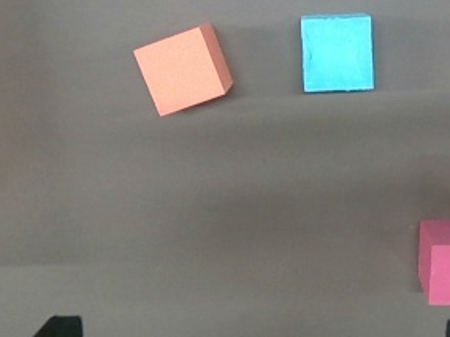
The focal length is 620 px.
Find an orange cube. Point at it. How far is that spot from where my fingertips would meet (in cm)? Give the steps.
Where the fingertips would meet: pixel (267, 333), depth ~ 16.4 cm
Orange cube: pixel (183, 67), depth ~ 51.1 cm
Forward = object depth - fingertip depth = 51.1 - 16.4 = 34.7 cm
Right of the fingertips ~ -9.2 cm
Down from the fingertips ~ -9.1 cm
Total distance = sqrt(forward**2 + right**2 + down**2) = sqrt(34.7**2 + (-9.2)**2 + (-9.1)**2) = 37.0 cm
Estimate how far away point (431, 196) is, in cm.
59.8
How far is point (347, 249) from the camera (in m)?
0.609
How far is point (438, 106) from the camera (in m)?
0.579
